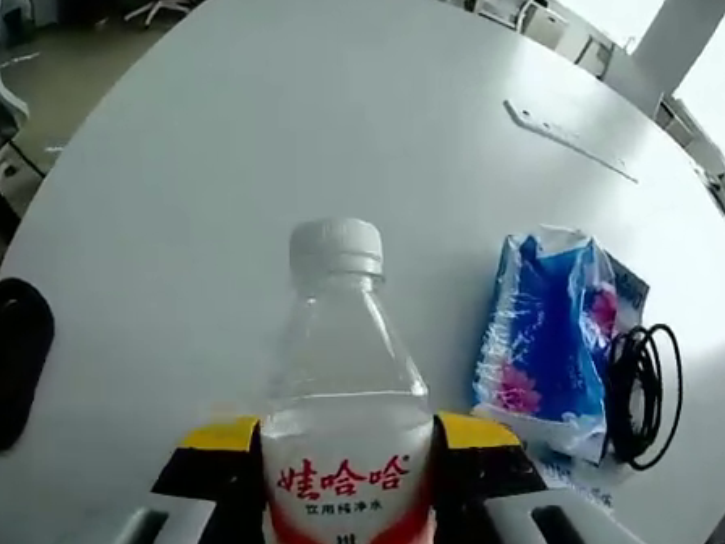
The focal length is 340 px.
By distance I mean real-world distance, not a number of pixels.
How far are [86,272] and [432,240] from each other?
8.59 inches

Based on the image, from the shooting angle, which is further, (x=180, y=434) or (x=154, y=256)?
(x=154, y=256)

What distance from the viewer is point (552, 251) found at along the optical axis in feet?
0.662

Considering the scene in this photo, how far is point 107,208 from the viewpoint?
0.171 meters

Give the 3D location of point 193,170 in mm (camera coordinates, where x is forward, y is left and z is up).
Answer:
(202, 113, 68)

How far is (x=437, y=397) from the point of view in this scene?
170 millimetres

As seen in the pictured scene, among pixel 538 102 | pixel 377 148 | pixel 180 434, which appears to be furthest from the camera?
pixel 538 102

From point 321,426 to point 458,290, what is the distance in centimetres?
15.0

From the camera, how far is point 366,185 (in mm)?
233

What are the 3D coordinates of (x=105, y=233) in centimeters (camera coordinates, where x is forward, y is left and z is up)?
(16.3, 15.5, 2.3)

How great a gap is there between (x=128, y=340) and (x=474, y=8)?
3.413 metres

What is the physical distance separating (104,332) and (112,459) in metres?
0.065

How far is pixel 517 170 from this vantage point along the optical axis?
0.983 ft

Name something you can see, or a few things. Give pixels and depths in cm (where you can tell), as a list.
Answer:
- black cable coil (640, 394)
- water bottle (345, 434)
- white table (292, 110): 25.6 cm
- blue packet (551, 329): 16.7 cm

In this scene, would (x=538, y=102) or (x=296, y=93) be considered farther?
(x=538, y=102)

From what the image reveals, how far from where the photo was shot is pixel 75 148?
18.5 cm

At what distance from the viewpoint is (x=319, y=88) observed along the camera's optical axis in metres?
0.284

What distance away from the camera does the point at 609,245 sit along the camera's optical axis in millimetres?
293
